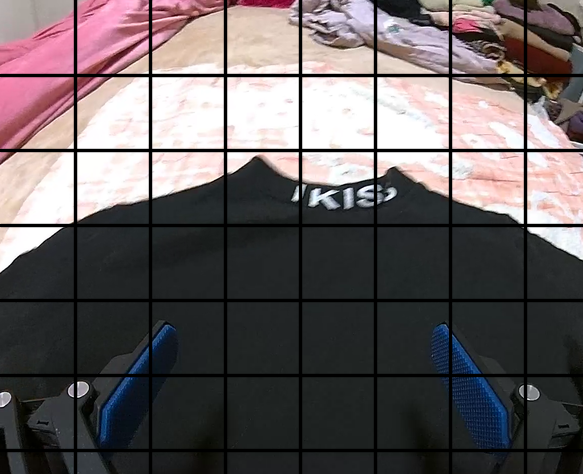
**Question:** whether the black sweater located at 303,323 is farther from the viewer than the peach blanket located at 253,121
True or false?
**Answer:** false

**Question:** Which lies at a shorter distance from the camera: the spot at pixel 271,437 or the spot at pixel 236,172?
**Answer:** the spot at pixel 271,437

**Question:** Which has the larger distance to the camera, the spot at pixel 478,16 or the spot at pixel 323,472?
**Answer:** the spot at pixel 478,16

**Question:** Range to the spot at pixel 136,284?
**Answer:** approx. 0.189 m

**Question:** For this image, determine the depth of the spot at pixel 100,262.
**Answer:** approx. 0.196 m

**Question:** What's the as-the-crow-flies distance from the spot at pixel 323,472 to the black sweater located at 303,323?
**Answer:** approx. 0.091 m

